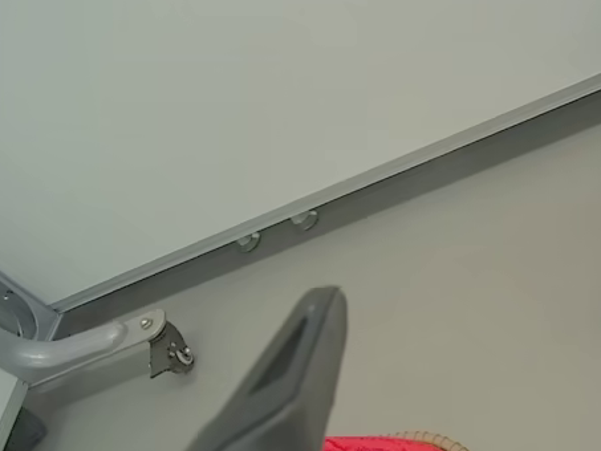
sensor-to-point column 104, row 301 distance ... 1.070 meters
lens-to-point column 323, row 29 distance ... 0.694 meters
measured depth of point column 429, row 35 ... 0.683 meters
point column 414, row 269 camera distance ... 0.756 meters
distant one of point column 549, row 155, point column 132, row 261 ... point column 132, row 261
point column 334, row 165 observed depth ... 0.805 meters
